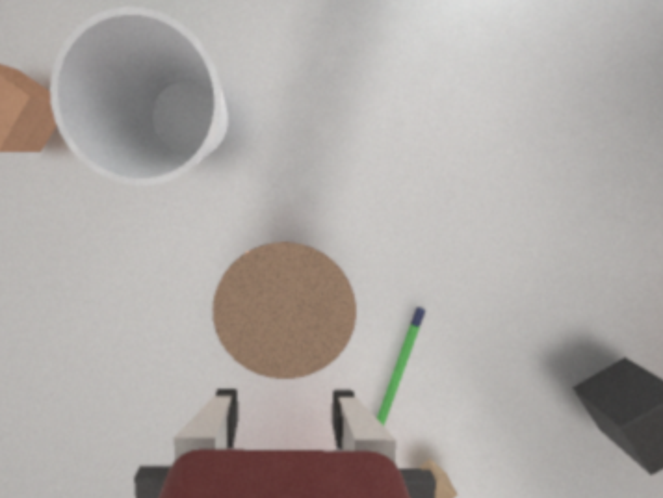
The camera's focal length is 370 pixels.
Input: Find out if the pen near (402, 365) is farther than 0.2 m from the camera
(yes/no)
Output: yes
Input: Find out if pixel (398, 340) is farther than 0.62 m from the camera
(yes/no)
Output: no
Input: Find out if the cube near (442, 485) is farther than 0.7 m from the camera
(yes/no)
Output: no
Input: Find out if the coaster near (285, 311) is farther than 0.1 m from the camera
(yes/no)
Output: yes
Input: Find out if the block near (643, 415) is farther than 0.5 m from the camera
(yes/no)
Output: no
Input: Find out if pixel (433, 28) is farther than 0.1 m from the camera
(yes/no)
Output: yes
